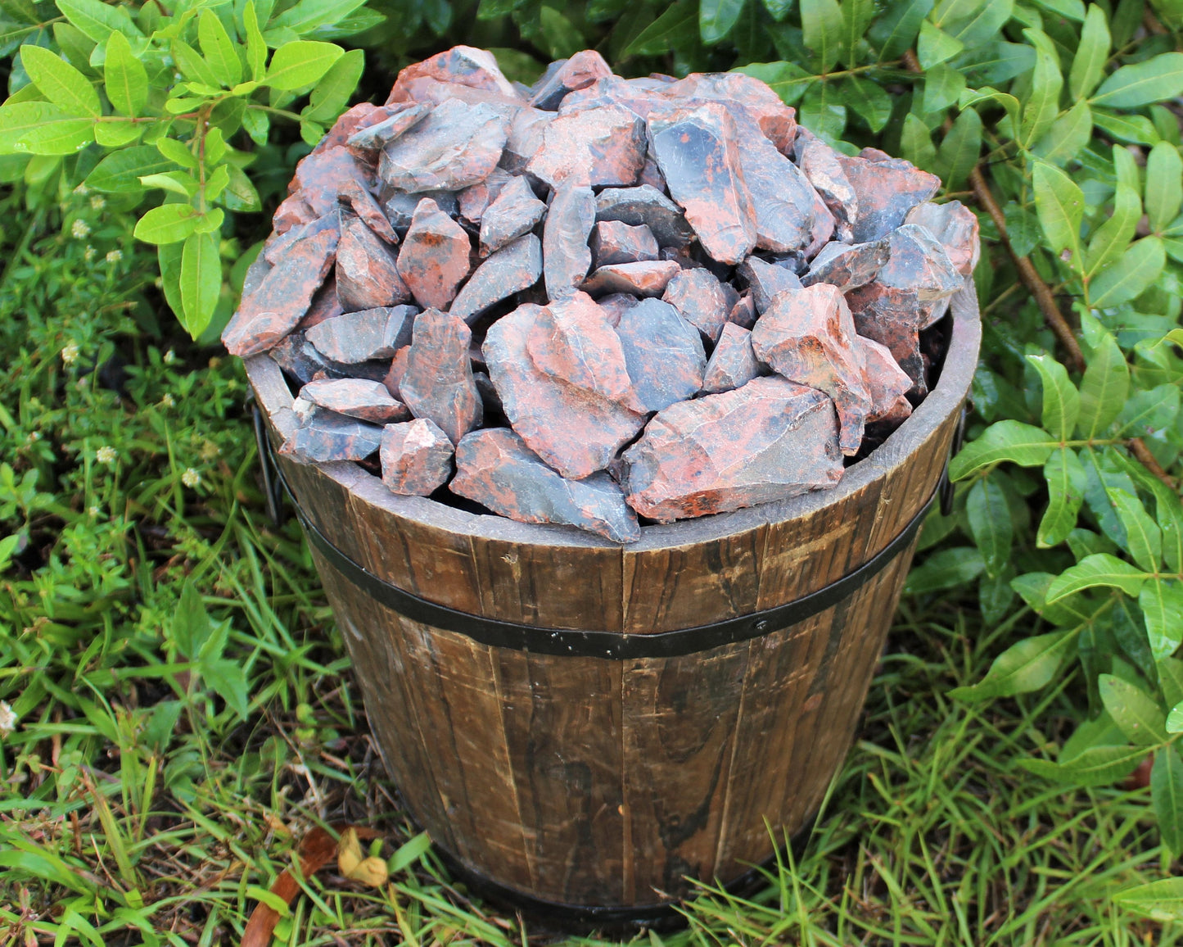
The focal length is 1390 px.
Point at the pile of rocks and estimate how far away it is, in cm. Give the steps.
Pixel: (601, 295)
Opposite edges: (246, 283), (950, 295)
Size in pixels = sqrt((950 - 246)**2 + (295 - 283)**2) = 704 px
Physical size ~ 24.2 cm
Distance = focal length * physical size / size in pixels = 1390 * 24.2 / 704 = 47.8 cm
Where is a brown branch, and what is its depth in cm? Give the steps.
Pixel: (1020, 260)
Opposite edges: (906, 52), (1084, 369)
Size in pixels = sqrt((1084 - 906)**2 + (369 - 52)**2) = 364 px
Physical size ~ 16.3 cm
Distance = focal length * physical size / size in pixels = 1390 * 16.3 / 364 = 62.2 cm
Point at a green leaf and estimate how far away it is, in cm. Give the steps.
Pixel: (1021, 668)
Opposite edges: (957, 700), (1076, 637)
Size in pixels = sqrt((1076 - 957)**2 + (700 - 637)**2) = 135 px
Physical size ~ 5.7 cm
Distance = focal length * physical size / size in pixels = 1390 * 5.7 / 135 = 58.7 cm
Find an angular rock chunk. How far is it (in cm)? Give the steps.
Pixel: (733, 451)
Opposite edges: (627, 479), (835, 425)
Size in pixels = sqrt((835 - 627)**2 + (479 - 425)**2) = 215 px
Physical size ~ 6.7 cm
Distance = focal length * physical size / size in pixels = 1390 * 6.7 / 215 = 43.3 cm
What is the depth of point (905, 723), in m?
0.684
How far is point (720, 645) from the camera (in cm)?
46.7
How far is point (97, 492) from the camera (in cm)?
67.5
